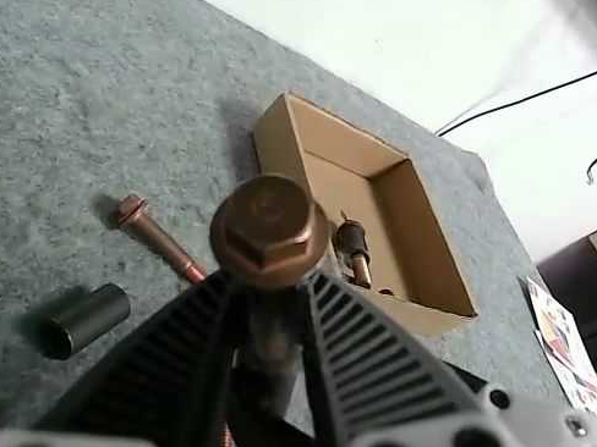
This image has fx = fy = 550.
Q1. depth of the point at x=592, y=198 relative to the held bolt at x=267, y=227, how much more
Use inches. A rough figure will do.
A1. 38 inches

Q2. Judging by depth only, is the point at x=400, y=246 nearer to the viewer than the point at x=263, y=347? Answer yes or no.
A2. no

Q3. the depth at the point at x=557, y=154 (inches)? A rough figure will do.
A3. 35 inches

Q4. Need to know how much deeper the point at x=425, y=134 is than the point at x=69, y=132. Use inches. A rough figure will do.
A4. 13 inches

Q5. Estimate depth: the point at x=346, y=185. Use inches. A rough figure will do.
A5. 17 inches

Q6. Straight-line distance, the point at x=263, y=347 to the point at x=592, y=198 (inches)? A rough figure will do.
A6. 43 inches

